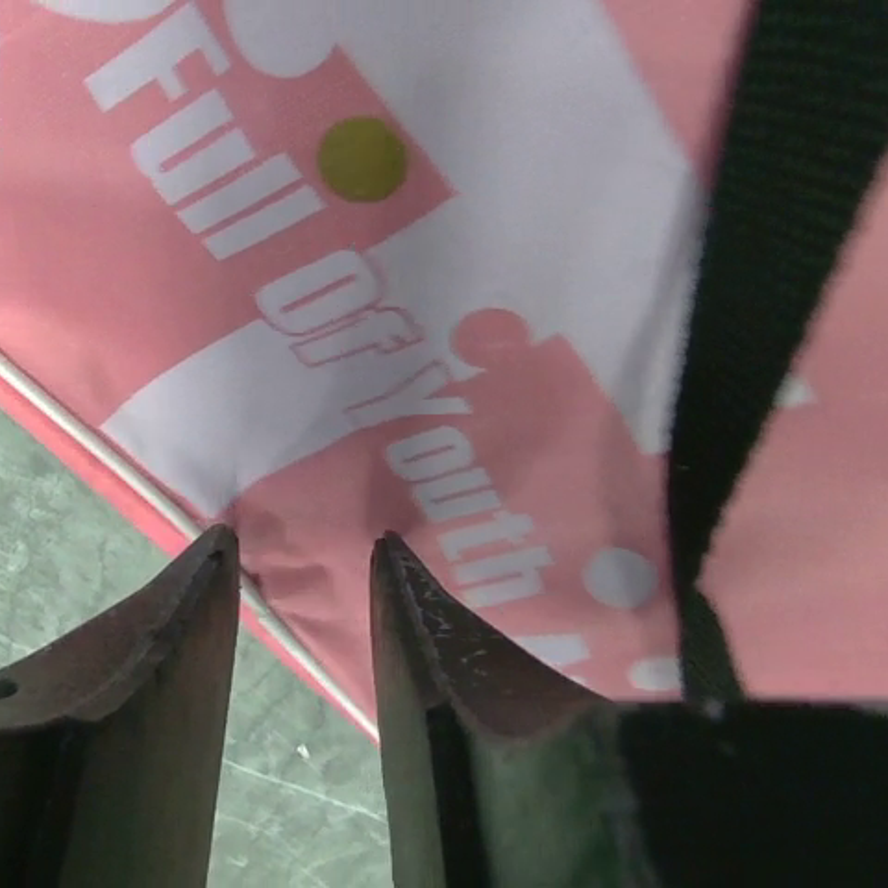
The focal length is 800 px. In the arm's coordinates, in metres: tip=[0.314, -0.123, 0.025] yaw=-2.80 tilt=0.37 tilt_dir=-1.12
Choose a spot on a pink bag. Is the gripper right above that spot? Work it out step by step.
Pink bag: at (283, 232)
Going straight down, the gripper lands at: (308, 525)
Gap right in the picture ≈ -0.003 m
Gap up in the picture ≈ 0.057 m
Picture right, in the arm's axes = (cos(yaw), sin(yaw)) = (cos(-2.80), sin(-2.80)) = (-0.942, -0.335)
Picture up, in the arm's axes = (-sin(yaw), cos(yaw)) = (0.335, -0.942)
Move = gap right × picture right + gap up × picture up = -0.003 × (-0.942, -0.335) + 0.057 × (0.335, -0.942) = (0.022, -0.053) m
Target = tip + move = (0.314, -0.123) + (0.022, -0.053) = (0.336, -0.176) m
Distance to move = √(0.022² + (-0.053)²) = 0.057 m
Lined up (within 0.02 m)? 0.057 ≥ 0.02, so no
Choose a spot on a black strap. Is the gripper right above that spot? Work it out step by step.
Black strap: at (833, 50)
Going straight down, the gripper lands at: (308, 525)
Gap right in the picture ≈ 0.071 m
Gap up in the picture ≈ 0.084 m
Picture right, in the arm's axes = (cos(yaw), sin(yaw)) = (cos(-2.80), sin(-2.80)) = (-0.942, -0.335)
Picture up, in the arm's axes = (-sin(yaw), cos(yaw)) = (0.335, -0.942)
Move = gap right × picture right + gap up × picture up = 0.071 × (-0.942, -0.335) + 0.084 × (0.335, -0.942) = (-0.039, -0.103) m
Target = tip + move = (0.314, -0.123) + (-0.039, -0.103) = (0.275, -0.226) m
Distance to move = √((-0.039)² + (-0.103)²) = 0.110 m
Lined up (within 0.02 m)? 0.110 ≥ 0.02, so no
